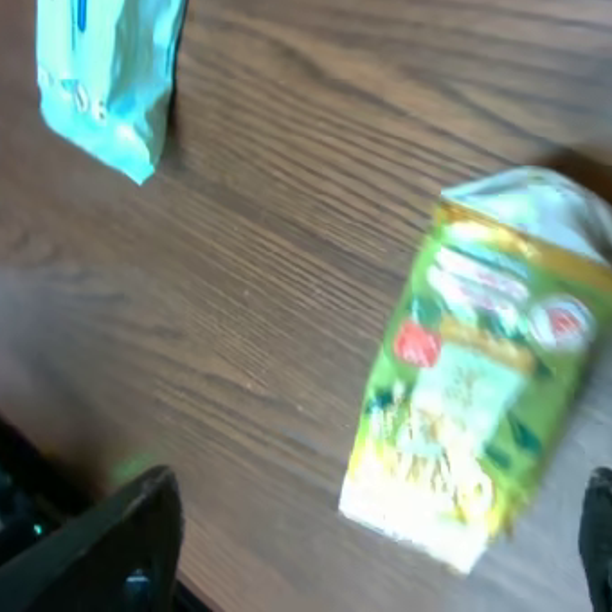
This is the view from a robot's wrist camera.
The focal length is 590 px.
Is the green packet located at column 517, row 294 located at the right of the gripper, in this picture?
yes

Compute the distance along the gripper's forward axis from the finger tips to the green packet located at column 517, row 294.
around 0.058 m

